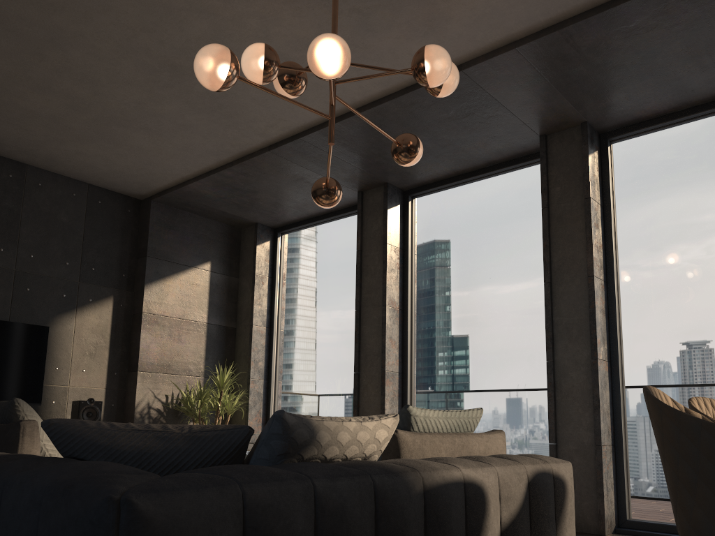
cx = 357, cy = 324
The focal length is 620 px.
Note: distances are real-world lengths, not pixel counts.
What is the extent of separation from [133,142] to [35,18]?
5.33 ft

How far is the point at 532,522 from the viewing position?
2142 mm

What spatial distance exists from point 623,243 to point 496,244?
1074 mm

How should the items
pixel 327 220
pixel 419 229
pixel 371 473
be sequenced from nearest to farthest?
1. pixel 371 473
2. pixel 419 229
3. pixel 327 220

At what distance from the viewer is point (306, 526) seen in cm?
133

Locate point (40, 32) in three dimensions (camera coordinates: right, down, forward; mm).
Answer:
(-1957, -1802, 3803)

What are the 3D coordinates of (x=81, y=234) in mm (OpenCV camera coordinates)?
(-2722, -891, 6078)

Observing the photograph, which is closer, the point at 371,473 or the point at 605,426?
the point at 371,473

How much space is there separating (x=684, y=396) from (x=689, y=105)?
207 cm

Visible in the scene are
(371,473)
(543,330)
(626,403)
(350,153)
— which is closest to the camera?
(371,473)

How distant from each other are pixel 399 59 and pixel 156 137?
227 cm

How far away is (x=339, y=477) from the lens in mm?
1472

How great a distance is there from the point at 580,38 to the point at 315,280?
3789 mm

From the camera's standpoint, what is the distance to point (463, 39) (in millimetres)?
3787

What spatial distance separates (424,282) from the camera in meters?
5.82

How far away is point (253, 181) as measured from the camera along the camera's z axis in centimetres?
594

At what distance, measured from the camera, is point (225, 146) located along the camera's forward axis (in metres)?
5.32

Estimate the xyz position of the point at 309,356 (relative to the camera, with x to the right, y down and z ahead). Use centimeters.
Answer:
(-52, 34, 669)

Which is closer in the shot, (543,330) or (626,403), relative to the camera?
(626,403)

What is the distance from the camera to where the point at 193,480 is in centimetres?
120

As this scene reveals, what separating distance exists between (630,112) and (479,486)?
370 cm

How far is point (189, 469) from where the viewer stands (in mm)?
1575

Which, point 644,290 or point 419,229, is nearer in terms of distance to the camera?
point 644,290
